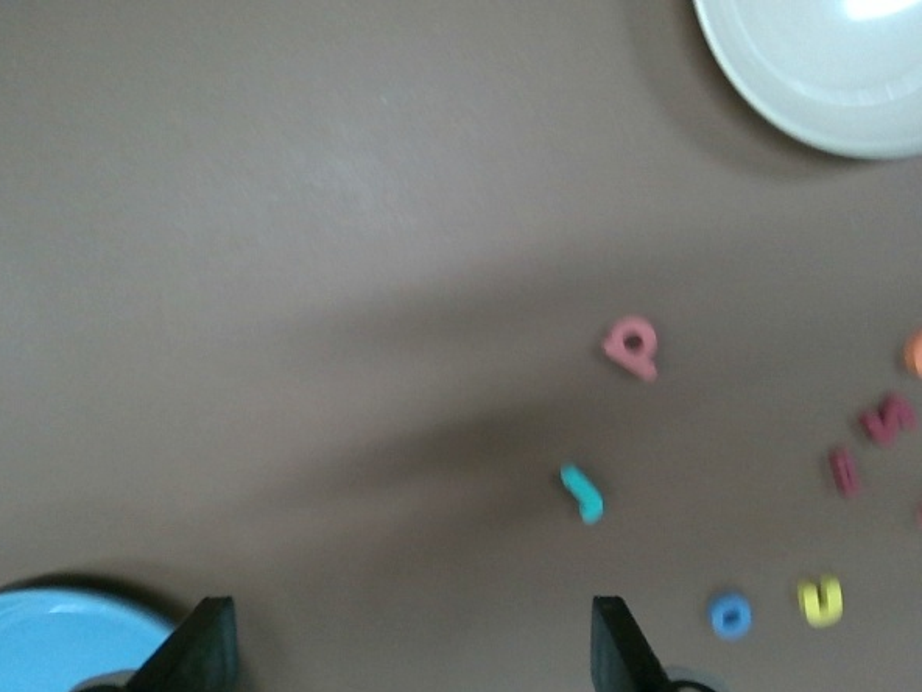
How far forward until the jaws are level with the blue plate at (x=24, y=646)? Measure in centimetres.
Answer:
17.4cm
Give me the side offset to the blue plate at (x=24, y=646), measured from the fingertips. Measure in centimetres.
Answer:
left 23.9cm
